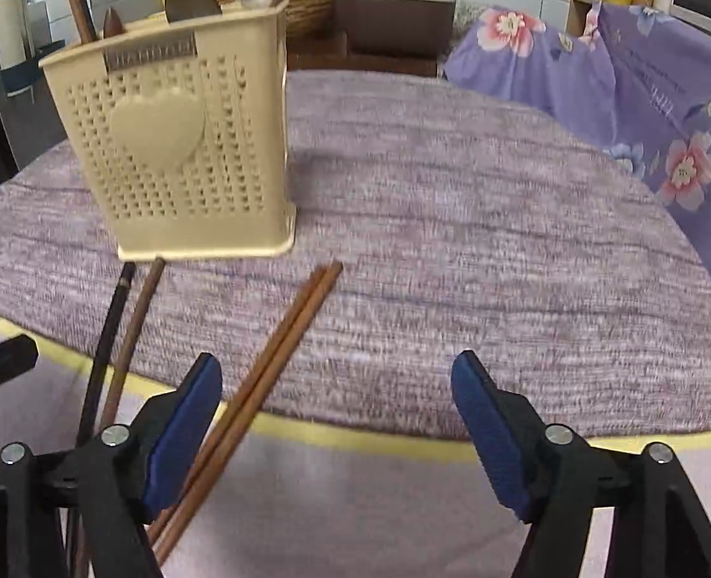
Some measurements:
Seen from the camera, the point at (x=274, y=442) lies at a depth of 16.8 centimetres.
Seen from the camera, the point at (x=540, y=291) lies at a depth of 23.2 centimetres.
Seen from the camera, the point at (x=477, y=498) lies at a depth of 14.9 centimetres.
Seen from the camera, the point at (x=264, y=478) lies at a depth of 15.5 centimetres.
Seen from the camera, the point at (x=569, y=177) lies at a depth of 32.9 centimetres.
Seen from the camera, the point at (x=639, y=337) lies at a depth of 19.9 centimetres.
